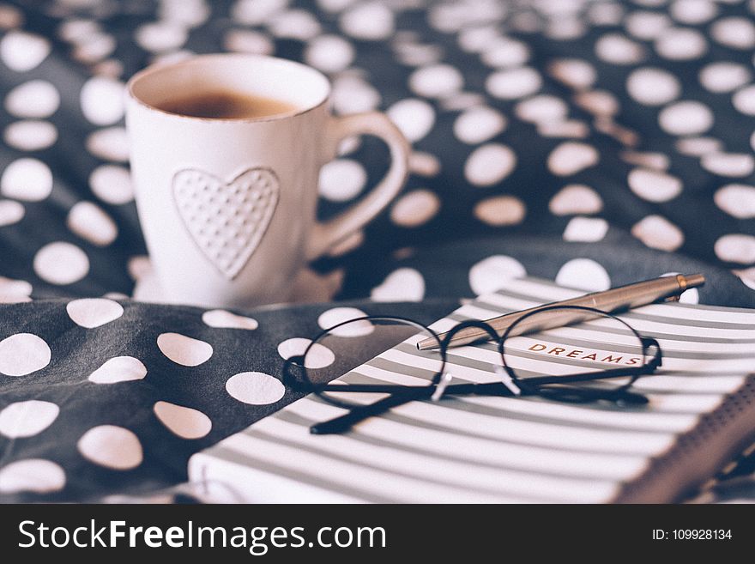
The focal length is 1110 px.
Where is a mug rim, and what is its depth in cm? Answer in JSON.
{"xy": [226, 57], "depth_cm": 49.4}
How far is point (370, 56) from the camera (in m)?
0.65
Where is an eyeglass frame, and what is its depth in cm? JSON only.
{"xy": [484, 390], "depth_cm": 38.6}
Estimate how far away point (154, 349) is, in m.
0.42
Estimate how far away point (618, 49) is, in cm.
64.9
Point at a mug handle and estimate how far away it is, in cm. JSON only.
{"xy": [377, 194], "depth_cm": 49.4}
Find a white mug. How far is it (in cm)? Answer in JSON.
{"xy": [242, 178], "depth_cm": 43.8}
